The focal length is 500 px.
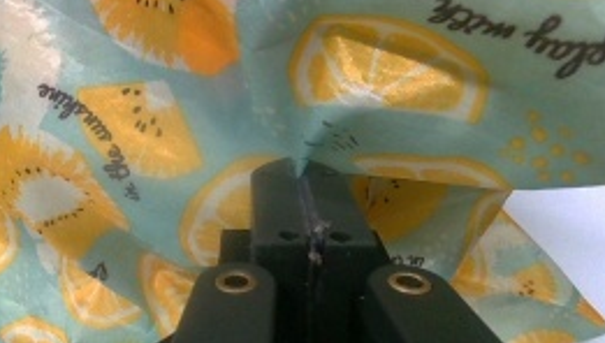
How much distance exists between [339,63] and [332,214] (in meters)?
0.026

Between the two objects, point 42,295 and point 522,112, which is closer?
point 522,112

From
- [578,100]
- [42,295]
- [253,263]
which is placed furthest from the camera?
[42,295]

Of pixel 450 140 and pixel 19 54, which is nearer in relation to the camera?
pixel 450 140

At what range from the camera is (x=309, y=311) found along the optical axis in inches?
3.36

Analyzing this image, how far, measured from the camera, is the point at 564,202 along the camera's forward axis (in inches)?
10.95

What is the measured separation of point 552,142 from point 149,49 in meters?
0.081

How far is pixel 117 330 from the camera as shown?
159 millimetres

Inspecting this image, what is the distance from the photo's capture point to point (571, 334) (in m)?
0.205

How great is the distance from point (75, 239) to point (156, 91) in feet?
0.204

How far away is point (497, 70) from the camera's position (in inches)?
3.35

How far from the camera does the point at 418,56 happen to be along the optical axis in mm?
87

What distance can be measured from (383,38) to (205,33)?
0.044 m

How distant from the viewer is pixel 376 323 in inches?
2.87

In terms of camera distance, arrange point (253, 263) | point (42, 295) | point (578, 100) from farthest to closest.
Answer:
point (42, 295) > point (578, 100) > point (253, 263)

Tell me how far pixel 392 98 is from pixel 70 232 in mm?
105

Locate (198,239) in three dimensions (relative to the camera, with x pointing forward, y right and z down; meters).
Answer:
(0.127, -0.027, 0.018)

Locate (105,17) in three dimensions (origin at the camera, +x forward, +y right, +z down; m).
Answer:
(0.107, -0.044, -0.034)

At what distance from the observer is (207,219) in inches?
4.82

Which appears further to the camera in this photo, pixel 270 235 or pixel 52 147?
pixel 52 147

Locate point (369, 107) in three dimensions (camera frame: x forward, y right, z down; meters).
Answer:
(0.089, 0.011, -0.011)

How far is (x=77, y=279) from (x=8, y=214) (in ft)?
0.102

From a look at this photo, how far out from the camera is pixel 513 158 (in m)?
0.094
